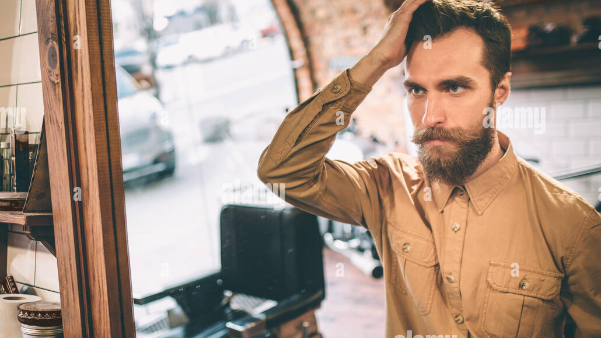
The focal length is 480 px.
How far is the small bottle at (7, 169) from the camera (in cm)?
160.3
